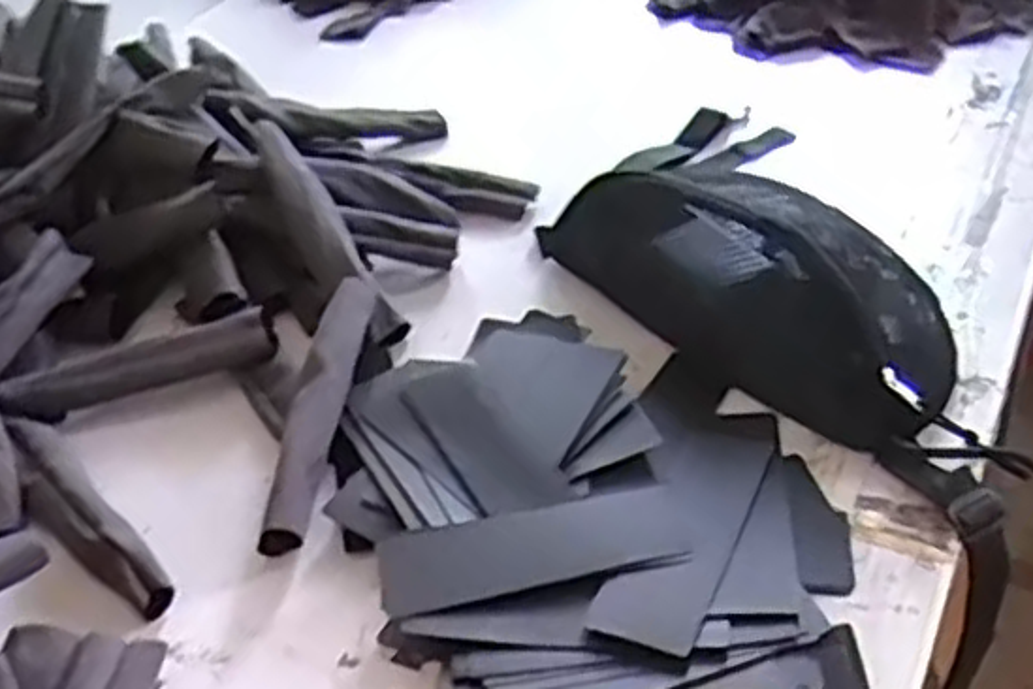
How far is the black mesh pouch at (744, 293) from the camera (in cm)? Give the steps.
Endpoints: (596, 176), (948, 402)
Physical size ≈ 25.2 cm
Size in pixels = sqrt((948 - 596)^2 + (402 - 176)^2) = 418 px
Focal length ≈ 1110 px
Depth = focal length * physical size / size in pixels = 1110 * 25.2 / 418 = 66.9 cm
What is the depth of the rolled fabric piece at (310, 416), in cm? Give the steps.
Endpoints: (355, 277), (270, 556)
Physical size ≈ 16.5 cm
Size in pixels = sqrt((355 - 270)^2 + (556 - 277)^2) = 292 px
Depth = focal length * physical size / size in pixels = 1110 * 16.5 / 292 = 62.7 cm
